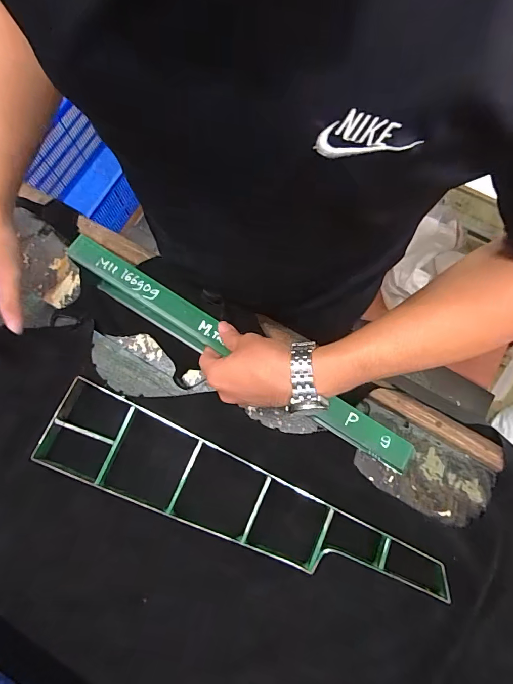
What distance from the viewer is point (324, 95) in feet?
0.550

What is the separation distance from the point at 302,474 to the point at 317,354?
0.219 metres

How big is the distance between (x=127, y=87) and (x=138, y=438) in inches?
14.75

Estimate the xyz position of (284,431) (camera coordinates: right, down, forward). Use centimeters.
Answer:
(3.7, 11.9, 49.9)

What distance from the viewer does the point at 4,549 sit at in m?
0.424

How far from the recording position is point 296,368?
32.8cm

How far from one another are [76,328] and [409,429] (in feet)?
1.524

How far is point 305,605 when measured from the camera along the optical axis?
1.363 feet

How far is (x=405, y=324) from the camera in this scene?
31.5 centimetres

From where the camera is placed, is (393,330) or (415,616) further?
(415,616)

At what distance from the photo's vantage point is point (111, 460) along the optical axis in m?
0.433

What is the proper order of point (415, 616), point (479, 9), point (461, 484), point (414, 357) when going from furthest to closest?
point (461, 484), point (415, 616), point (414, 357), point (479, 9)

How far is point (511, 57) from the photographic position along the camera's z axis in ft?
0.470

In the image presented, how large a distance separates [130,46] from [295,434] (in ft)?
1.414

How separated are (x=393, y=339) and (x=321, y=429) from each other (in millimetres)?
221

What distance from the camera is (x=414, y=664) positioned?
1.321 feet

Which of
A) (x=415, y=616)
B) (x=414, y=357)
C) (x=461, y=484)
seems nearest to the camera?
(x=414, y=357)

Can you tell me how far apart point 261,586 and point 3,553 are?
29.5 cm

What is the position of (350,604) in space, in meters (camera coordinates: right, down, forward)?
(0.104, 0.292, 0.415)

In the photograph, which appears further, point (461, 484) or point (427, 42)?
point (461, 484)

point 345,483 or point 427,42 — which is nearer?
point 427,42

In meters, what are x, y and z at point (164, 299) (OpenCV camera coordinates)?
(-0.109, -0.051, 0.441)

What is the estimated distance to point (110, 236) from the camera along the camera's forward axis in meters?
0.542
